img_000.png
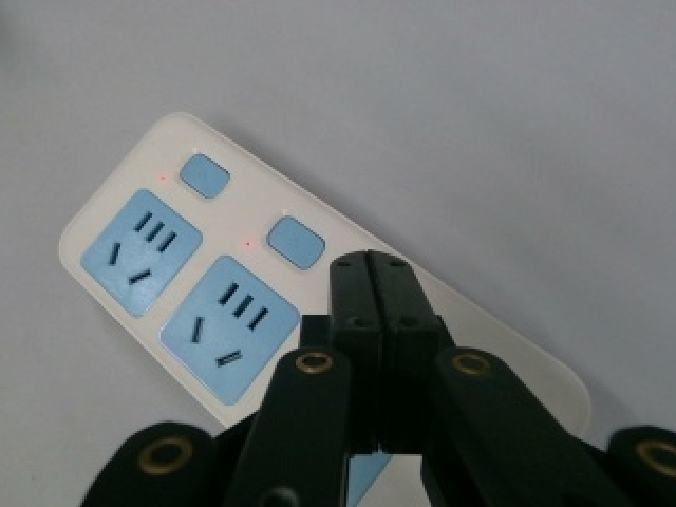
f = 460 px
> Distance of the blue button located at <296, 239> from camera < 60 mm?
no
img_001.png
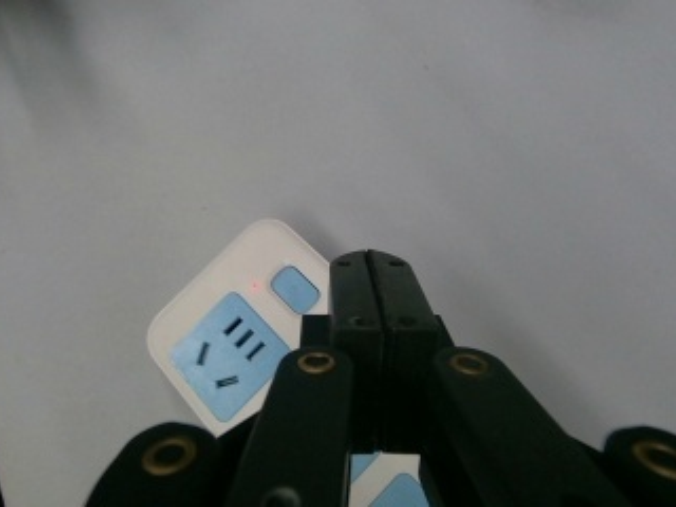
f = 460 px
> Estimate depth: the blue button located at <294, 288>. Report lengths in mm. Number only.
167
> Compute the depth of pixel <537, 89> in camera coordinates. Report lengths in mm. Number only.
211
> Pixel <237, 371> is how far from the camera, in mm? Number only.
159
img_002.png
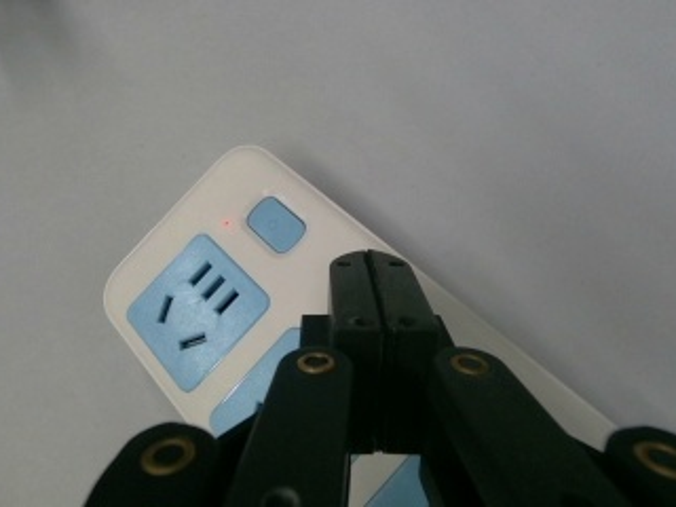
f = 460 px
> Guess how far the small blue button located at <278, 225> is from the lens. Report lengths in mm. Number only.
131
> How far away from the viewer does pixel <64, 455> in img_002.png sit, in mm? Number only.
155
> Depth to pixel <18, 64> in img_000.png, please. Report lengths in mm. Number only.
231
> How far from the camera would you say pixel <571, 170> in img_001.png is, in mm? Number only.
196
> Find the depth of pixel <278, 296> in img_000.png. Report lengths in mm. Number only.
136
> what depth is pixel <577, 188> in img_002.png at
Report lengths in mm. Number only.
142
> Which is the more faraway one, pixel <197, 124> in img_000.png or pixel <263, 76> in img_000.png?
pixel <263, 76> in img_000.png
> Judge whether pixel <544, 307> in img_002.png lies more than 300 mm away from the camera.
no
